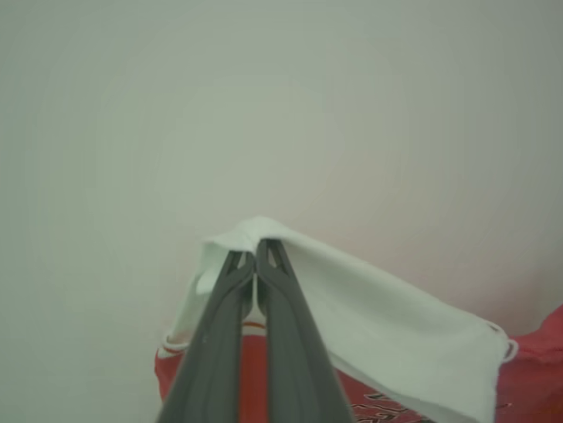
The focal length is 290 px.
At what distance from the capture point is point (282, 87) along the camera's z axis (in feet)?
0.914

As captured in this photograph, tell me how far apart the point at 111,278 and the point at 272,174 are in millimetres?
171

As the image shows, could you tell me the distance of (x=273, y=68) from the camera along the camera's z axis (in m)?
0.273

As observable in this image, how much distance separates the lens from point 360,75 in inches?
11.64

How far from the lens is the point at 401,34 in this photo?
0.298 metres

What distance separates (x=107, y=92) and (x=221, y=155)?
0.103 m

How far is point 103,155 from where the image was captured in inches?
7.47

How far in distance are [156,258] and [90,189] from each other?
6.9 centimetres

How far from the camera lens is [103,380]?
0.678 ft

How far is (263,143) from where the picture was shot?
0.278 meters

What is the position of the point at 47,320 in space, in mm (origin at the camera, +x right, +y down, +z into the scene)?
(-175, 82, 187)

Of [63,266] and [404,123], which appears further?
[404,123]

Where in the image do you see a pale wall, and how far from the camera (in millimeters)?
(81,117), 189 millimeters

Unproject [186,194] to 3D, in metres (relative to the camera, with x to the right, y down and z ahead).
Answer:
(-0.075, -0.014, 0.217)

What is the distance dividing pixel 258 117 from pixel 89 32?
162 mm

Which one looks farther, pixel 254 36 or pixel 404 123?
pixel 404 123

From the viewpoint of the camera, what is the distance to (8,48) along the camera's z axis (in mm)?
200

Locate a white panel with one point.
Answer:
[391,328]

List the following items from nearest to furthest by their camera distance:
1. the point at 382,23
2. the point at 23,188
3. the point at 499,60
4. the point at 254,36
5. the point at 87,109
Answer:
the point at 23,188 < the point at 87,109 < the point at 254,36 < the point at 382,23 < the point at 499,60
